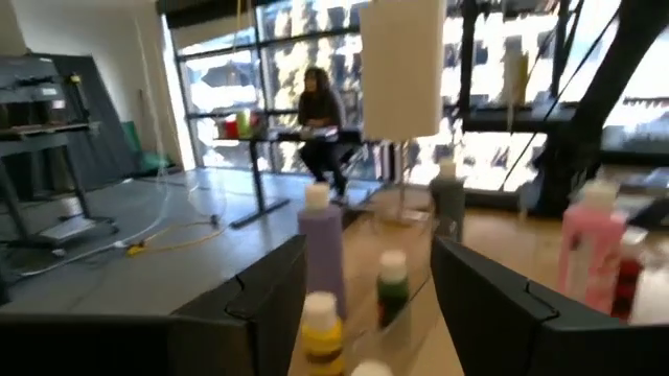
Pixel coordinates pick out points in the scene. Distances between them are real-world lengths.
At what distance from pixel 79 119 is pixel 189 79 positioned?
7.942 ft

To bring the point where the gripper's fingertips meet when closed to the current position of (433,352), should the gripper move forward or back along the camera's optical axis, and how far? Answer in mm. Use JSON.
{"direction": "forward", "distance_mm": 244}

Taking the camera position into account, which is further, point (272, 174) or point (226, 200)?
point (272, 174)

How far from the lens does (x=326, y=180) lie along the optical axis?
328.5 cm

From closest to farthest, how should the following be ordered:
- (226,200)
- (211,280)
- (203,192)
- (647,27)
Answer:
(647,27), (211,280), (226,200), (203,192)

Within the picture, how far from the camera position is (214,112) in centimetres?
481.4

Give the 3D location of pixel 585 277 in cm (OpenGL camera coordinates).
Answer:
(25.0, -8.7, -33.7)

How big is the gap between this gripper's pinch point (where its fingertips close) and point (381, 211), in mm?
596

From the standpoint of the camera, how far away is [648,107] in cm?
218.4

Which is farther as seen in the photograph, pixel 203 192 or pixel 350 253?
pixel 203 192

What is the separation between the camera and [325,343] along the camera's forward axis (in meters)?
0.281

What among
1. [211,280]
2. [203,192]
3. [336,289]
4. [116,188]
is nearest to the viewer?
[336,289]

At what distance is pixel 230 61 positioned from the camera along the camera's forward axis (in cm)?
445.1

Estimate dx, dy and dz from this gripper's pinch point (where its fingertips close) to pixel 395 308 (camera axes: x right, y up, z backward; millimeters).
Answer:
(50, -102, -240)

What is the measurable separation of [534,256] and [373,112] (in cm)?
37.3

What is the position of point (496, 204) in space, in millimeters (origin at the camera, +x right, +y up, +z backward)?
(338, -27, -720)

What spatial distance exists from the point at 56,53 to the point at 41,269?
3.104m

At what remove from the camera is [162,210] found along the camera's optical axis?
3.551 m

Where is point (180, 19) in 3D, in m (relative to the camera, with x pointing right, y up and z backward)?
(-2.169, 2.374, -4.623)

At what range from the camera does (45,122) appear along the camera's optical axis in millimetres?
2544

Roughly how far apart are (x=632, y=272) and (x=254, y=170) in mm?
3031

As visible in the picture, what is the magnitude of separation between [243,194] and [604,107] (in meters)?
3.668

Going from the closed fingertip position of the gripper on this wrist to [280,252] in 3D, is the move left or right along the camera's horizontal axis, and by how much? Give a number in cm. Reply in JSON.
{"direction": "left", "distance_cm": 2.5}

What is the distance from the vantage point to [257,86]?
172.13 inches

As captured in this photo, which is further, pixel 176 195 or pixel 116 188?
pixel 116 188

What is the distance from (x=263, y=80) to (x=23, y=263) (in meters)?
3.010

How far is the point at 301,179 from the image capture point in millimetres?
4404
